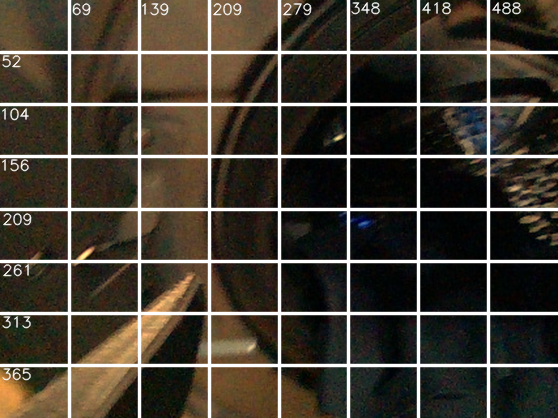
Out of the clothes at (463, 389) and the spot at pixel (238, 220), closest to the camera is the spot at pixel (238, 220).
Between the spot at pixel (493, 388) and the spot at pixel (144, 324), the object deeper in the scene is the spot at pixel (493, 388).
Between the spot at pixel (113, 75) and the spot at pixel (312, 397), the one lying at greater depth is the spot at pixel (312, 397).
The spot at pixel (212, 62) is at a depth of 245 mm.
